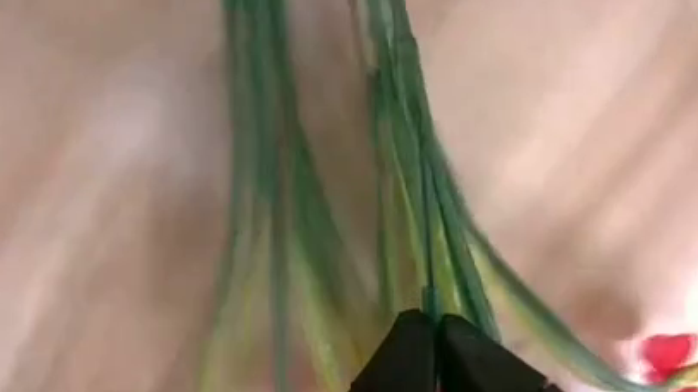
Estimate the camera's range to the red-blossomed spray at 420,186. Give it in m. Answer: approximately 0.144 m
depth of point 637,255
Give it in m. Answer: approximately 0.164 m
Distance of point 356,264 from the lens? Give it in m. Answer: approximately 0.148 m
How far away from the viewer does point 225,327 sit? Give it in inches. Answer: approximately 5.8 in
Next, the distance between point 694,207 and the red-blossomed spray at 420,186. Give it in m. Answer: approximately 0.090 m
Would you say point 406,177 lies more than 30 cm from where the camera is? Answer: no
